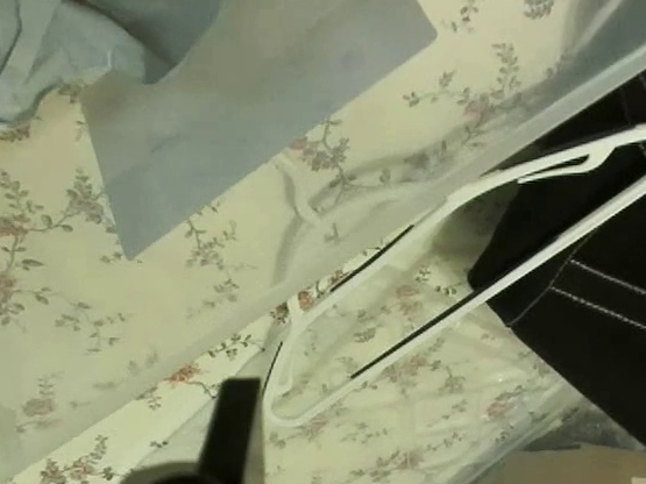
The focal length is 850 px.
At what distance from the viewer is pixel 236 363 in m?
0.757

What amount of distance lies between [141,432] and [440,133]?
0.395m

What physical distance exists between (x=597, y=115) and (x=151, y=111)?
319 millimetres

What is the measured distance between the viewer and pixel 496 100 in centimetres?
61.3

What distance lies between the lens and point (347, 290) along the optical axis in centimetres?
70.7

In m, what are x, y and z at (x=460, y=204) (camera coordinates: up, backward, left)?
(0.030, -0.683, -0.110)

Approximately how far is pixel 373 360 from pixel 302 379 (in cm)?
7.0

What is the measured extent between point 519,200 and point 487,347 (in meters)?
0.274

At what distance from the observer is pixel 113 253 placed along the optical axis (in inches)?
24.64

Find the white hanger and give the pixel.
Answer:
(517, 270)

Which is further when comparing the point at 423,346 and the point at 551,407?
the point at 551,407

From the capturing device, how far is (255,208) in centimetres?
63.3

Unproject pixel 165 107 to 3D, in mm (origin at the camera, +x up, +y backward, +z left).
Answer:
(57, -373, 67)

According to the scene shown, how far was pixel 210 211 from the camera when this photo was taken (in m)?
0.623

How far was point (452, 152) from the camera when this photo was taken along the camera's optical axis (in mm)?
639

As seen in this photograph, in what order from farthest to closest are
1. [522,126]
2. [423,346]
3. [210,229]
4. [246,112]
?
[423,346] > [210,229] > [246,112] > [522,126]

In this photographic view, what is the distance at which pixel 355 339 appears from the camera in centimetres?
78.0

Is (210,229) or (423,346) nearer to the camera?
(210,229)
